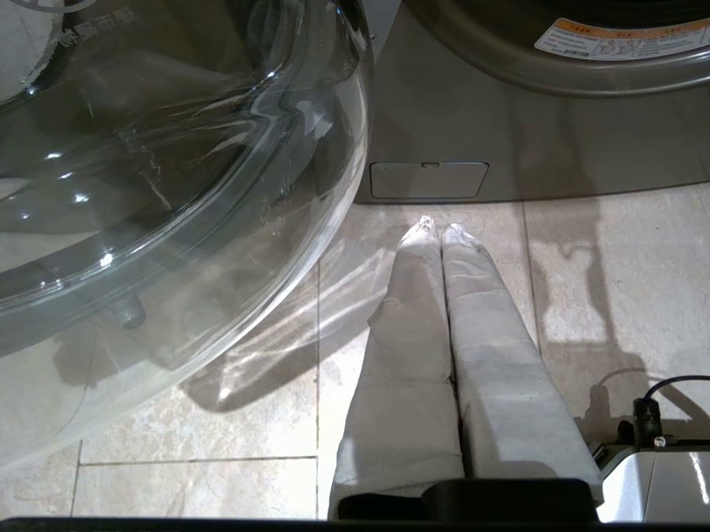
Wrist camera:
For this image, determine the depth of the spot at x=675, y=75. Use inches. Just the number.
18.9
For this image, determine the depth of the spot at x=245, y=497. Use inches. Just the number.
26.5
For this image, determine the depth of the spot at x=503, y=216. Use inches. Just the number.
30.2
